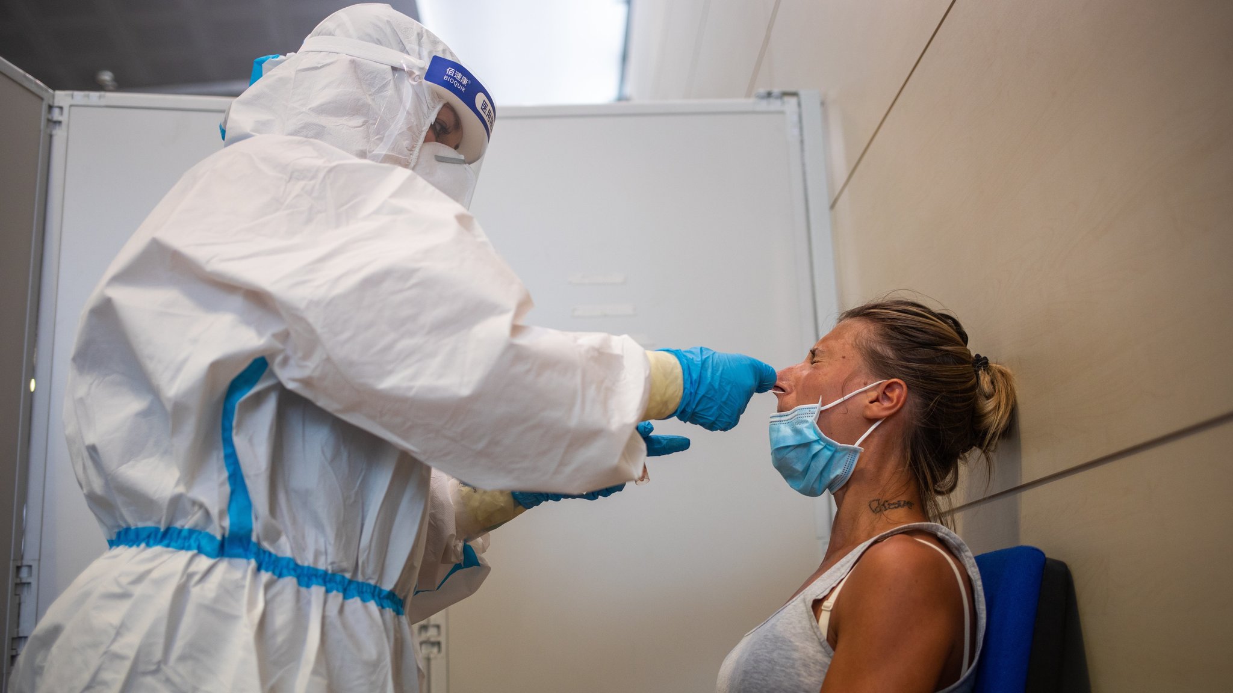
<question>Can I get the width of the blue latex glove seen at <717, 386>? In feet, please.</question>
<answer>0.3 feet.</answer>
<question>Give an estimate of the distance between the mask ear loop seen at <844, 400> and the blue latex glove seen at <717, 386>. In feet, please.</question>
<answer>0.8 feet.</answer>
<question>Give the depth of the light blue surgical mask seen at <813, 449> relative to the camera. In feet, please.</question>
<answer>4.3 feet.</answer>
<question>The clear face shield seen at <421, 112> and the light blue surgical mask seen at <813, 449>: distance? In feet, please.</question>
<answer>2.0 feet.</answer>
